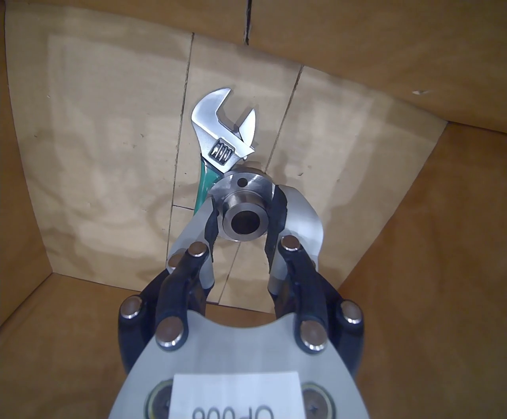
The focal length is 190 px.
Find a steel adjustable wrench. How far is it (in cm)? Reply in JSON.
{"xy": [224, 146], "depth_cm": 12.0}
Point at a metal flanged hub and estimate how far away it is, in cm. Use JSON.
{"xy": [243, 194], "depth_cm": 11.7}
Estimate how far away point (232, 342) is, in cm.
5.6
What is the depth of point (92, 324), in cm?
15.4
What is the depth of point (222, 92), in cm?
10.7
